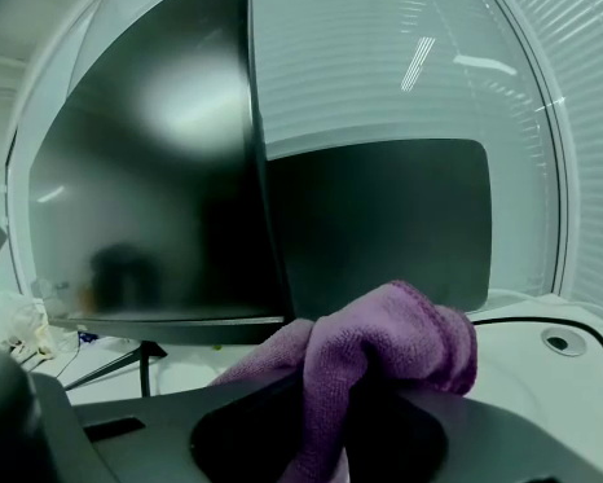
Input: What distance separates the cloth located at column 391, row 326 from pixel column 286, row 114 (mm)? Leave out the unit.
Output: 300
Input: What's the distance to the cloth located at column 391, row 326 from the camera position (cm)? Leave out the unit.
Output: 7.0
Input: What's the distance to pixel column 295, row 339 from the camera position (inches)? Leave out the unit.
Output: 3.5
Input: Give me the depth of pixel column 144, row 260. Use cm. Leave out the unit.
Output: 13.1
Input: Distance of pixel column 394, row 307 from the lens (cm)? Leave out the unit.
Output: 7.6
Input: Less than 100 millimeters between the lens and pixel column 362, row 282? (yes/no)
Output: no
